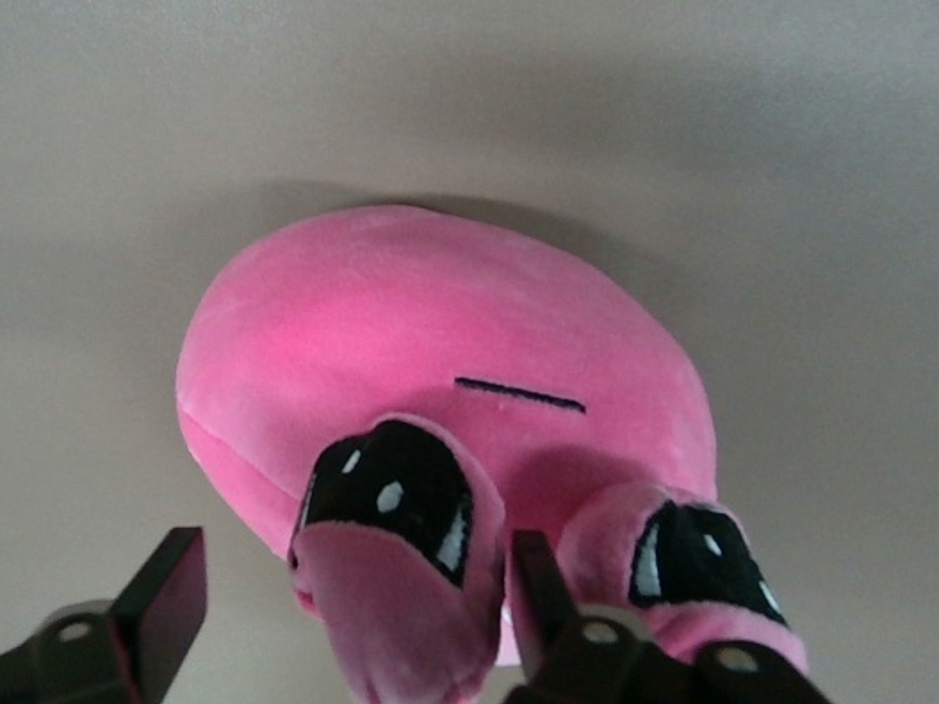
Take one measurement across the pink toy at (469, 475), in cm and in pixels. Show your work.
True size ≈ 13.6 cm
Edge pixels: (275, 551), (700, 387)
Apparent size = √((700 - 275)² + (551 - 387)²) = 456 px
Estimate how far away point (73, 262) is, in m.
0.302
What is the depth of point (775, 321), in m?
0.307
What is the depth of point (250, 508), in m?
0.209
